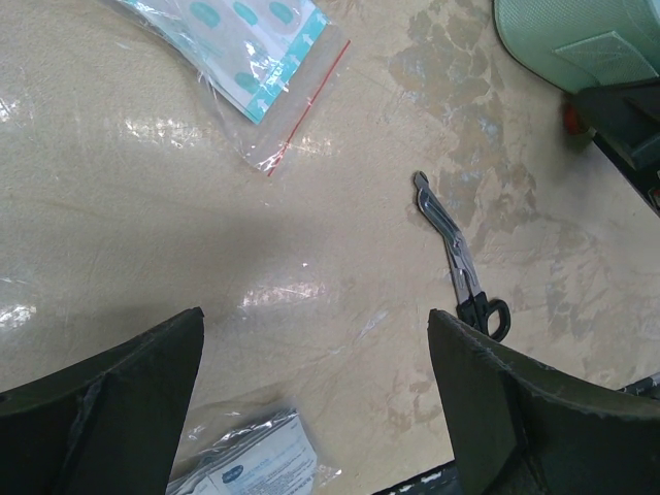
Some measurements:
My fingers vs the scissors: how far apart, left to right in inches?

It comes to 4.2in right.

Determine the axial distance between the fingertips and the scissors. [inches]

Approximately 2.9in.

